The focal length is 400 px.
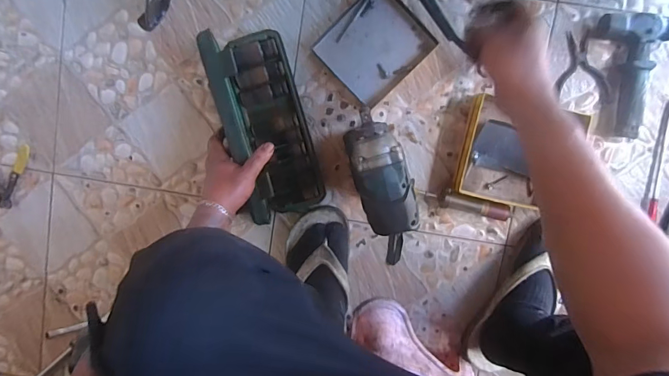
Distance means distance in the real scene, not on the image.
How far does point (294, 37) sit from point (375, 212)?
36.3cm

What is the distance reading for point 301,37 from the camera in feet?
2.179

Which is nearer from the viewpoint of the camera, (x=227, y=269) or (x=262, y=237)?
(x=227, y=269)

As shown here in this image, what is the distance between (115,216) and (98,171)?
3.28 inches

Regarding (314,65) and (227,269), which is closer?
(227,269)

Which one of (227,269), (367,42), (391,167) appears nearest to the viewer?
(227,269)

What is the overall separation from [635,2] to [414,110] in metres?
0.386

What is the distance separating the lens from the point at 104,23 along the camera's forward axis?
68.0cm

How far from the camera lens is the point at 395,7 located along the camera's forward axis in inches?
25.48

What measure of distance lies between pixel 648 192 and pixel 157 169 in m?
0.841

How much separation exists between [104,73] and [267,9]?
0.303m

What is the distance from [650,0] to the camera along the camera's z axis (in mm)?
639

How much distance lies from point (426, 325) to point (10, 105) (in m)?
0.835

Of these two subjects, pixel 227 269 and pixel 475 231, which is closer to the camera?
pixel 227 269

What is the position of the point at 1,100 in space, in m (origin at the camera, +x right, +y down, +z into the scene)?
(-0.587, -0.154, 0.701)

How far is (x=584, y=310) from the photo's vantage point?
1.076 ft

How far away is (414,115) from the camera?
26.50 inches

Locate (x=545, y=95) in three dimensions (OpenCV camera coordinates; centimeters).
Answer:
(19.3, -8.5, 36.3)

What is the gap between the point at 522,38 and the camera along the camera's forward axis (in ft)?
1.277

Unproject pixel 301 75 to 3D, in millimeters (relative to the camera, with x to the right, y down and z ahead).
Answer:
(-57, -191, 674)

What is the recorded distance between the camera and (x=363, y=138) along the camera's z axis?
0.461 meters

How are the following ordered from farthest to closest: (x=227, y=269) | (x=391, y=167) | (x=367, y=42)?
(x=367, y=42) → (x=391, y=167) → (x=227, y=269)

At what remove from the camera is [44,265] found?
734 mm
